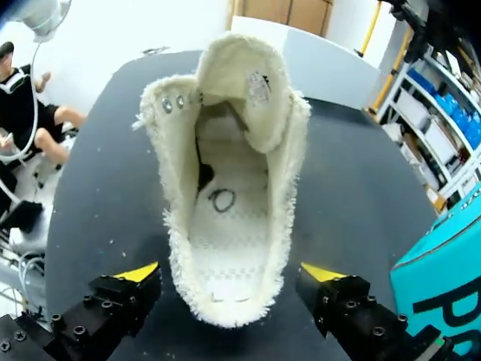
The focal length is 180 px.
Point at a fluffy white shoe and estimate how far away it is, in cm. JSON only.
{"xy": [236, 239], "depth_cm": 14.0}
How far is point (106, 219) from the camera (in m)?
0.144
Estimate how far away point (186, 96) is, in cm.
12.0
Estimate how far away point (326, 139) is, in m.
0.249
